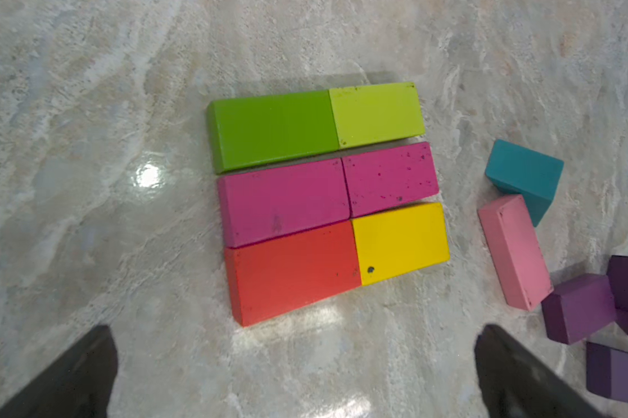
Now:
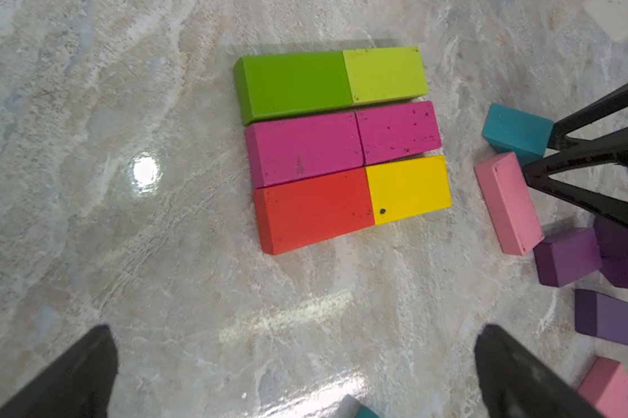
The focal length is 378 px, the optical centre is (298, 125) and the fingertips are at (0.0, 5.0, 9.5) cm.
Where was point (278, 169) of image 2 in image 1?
[252, 227]
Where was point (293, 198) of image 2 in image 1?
[268, 259]
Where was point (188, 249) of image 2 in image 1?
[146, 319]
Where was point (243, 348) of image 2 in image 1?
out of view
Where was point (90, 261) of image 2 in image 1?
[31, 338]
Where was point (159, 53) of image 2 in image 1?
[121, 96]
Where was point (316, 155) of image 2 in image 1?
[296, 209]
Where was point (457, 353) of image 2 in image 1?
out of view
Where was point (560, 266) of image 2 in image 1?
[570, 319]
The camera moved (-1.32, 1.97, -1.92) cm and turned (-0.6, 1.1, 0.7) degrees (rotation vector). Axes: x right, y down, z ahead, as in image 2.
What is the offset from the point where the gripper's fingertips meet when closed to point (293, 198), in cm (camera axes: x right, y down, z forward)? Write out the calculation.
In image 1: (268, 259)
Lens distortion: small
Corrected for the turn = (268, 259) rotated by (0.6, -1.1, -0.7) degrees = (262, 255)
Disparity in y = 255 - 198 = 57 px
Pixels from centre = 255 - 125 = 130 px
Depth = (focal length * move down - pixels from centre * move ahead) / disparity = (378 * 1.97 - 130 * (-1.92)) / 57 = (744.66 - (-249.6)) / 57 = 994.26 / 57 = 17.4 cm
Right of the camera ≈ -0.2 cm
Down from the camera ≈ 3.2 cm
From the fingertips = (right, down, depth) - fingertips = (-0.2, 3.2, 17.4) - (0.0, 5.0, 9.5) = (-0.2, -1.8, 7.9) cm
Between the fingers? no
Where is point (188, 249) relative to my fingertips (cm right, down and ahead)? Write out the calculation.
In image 1: (146, 319)
Lens distortion: small
Corrected for the turn = (146, 319) rotated by (0.6, -1.1, -0.7) degrees = (141, 317)
Disparity in y = 317 - 249 = 68 px
Pixels from centre = 317 - 125 = 192 px
Depth = (focal length * move down - pixels from centre * move ahead) / disparity = (378 * 1.97 - 192 * (-1.92)) / 68 = (744.66 - (-368.64)) / 68 = 1113.3 / 68 = 16.4 cm
Right of the camera ≈ -4.7 cm
Down from the camera ≈ 5.0 cm
From the fingertips = (right, down, depth) - fingertips = (-4.7, 5.0, 16.4) - (0.0, 5.0, 9.5) = (-4.7, 0.0, 6.9) cm
Between the fingers? no
